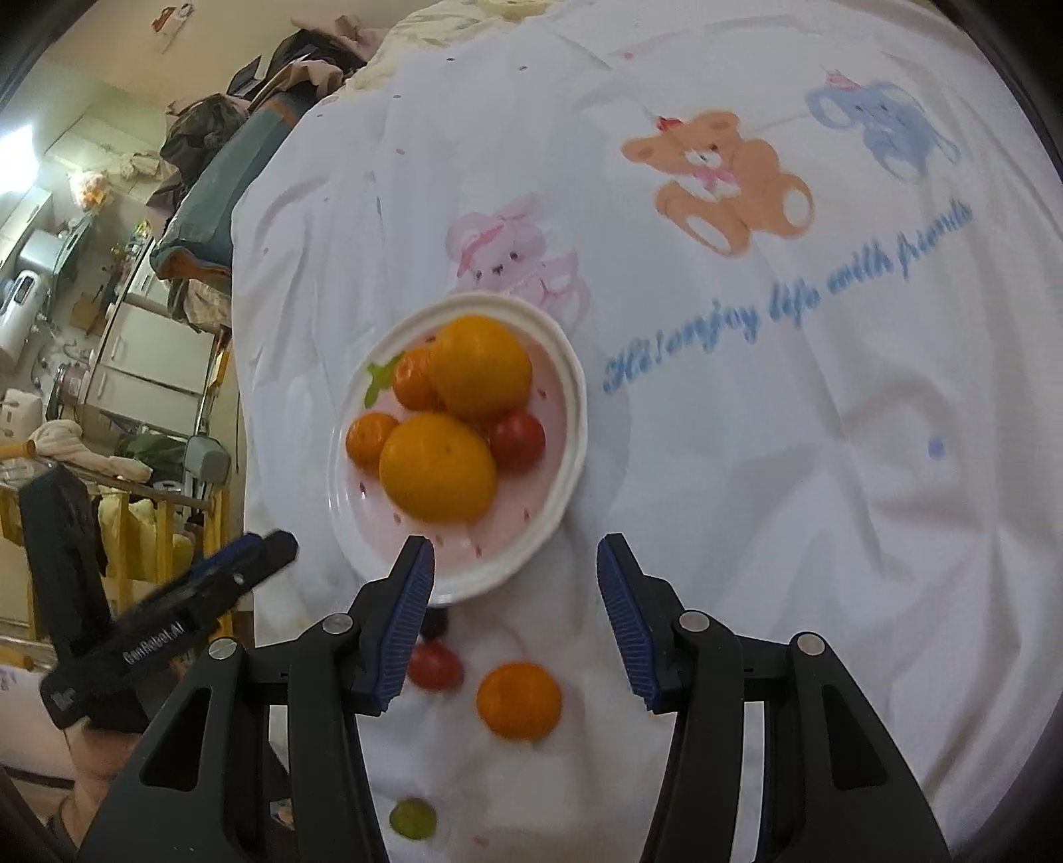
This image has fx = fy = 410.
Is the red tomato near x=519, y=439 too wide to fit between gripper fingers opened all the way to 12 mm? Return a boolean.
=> True
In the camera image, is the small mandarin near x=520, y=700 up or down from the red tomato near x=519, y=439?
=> Down
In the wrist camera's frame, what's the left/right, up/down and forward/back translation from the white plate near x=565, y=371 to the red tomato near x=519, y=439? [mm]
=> Left: 25 mm, down: 36 mm and forward: 0 mm
